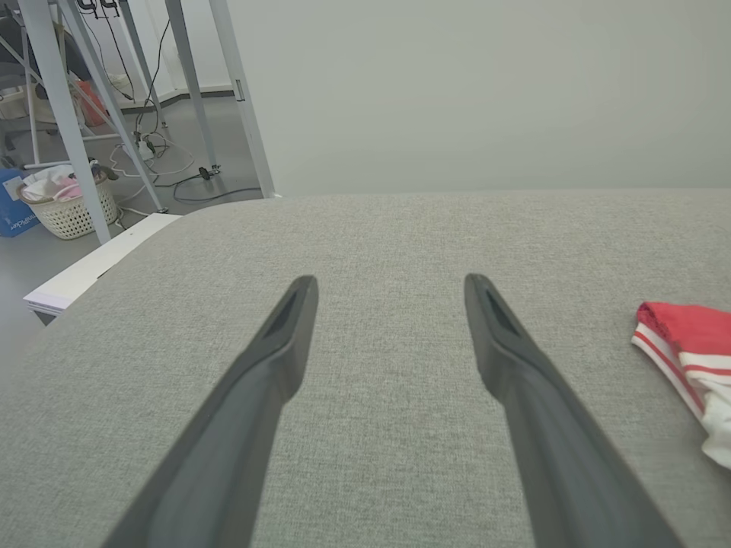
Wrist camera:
point column 557, row 55 farther than point column 560, row 263 by (millimetres)	215
point column 83, row 99 depth value (millimetres)	2264
the laundry basket @ column 68, row 209 distance from viewpoint (millimetres)	1177
distance camera to point column 142, row 428 (millimetres)	222
point column 223, row 350 depth value (millimetres)	261
point column 197, row 339 distance from viewpoint (millimetres)	273
point column 103, row 463 distance from viewpoint (millimetres)	209
Euclidean point column 223, row 350–the laundry basket @ column 68, row 209 (millimetres)	1274
